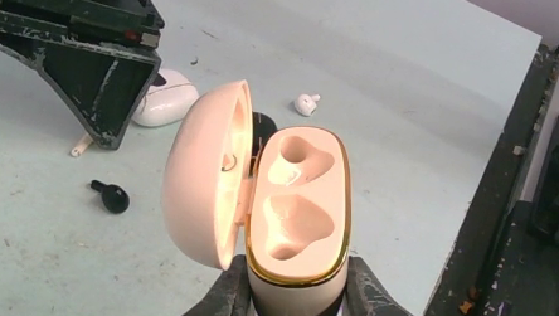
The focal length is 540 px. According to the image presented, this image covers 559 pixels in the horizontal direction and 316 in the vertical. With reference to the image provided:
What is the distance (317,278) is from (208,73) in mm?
364

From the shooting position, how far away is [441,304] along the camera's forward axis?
1.101 ft

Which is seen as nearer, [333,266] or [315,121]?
[333,266]

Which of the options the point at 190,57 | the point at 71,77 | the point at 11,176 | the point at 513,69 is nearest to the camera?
the point at 71,77

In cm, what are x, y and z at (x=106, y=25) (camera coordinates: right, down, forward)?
(-9.0, -6.9, 29.7)

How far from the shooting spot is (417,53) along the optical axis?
1.820 feet

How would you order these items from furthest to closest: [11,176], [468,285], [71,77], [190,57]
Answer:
[190,57] → [468,285] → [11,176] → [71,77]

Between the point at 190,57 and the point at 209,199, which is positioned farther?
the point at 190,57

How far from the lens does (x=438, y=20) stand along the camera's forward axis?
0.620 metres

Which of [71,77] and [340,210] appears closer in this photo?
[340,210]

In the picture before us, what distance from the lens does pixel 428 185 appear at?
409mm

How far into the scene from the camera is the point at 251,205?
0.120 m

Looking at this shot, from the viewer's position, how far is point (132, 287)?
0.296 m

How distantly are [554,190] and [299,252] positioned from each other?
368mm

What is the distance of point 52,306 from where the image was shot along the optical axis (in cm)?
27.9

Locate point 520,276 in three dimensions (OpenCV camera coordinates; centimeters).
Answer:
(16.5, 8.1, 35.4)

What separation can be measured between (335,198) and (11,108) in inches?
12.73

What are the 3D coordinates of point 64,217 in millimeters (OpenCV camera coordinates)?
(-125, 35, 321)

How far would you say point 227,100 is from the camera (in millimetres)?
123

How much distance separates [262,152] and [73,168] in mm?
251

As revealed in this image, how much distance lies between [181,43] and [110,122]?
0.504 feet

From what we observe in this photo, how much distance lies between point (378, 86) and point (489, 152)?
0.115 meters

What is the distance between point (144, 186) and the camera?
351mm
